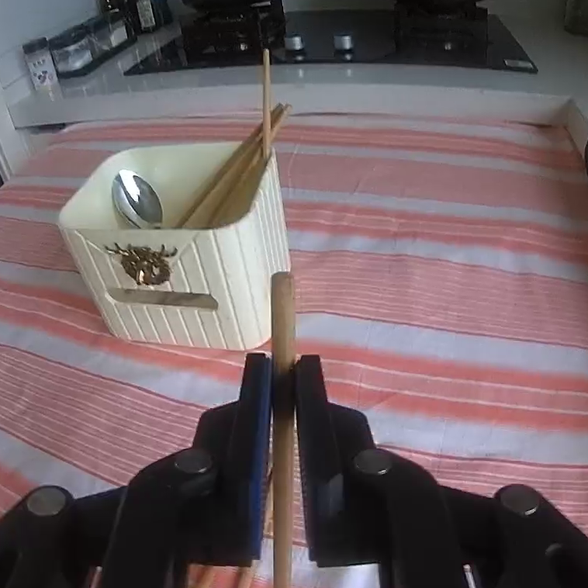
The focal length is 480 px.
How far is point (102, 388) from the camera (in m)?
0.365
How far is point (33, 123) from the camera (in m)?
0.873
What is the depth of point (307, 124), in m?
0.701
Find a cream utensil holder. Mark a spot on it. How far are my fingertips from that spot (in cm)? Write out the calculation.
Where the fingertips would meet: pixel (283, 371), depth ≈ 12.9 cm
Cream utensil holder: pixel (160, 286), depth ≈ 35.2 cm
Ahead = object depth − fingertip depth = 35.2 − 12.9 = 22.3 cm
Right of the fingertips ≈ -9.1 cm
Down from the fingertips ≈ -0.1 cm
Straight-line distance = √(ahead² + right² + down²) = √(22.3² + (-9.1)² + (-0.1)²) = 24.1 cm
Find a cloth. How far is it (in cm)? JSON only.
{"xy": [471, 307], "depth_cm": 38.6}
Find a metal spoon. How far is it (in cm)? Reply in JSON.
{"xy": [134, 198], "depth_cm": 43.2}
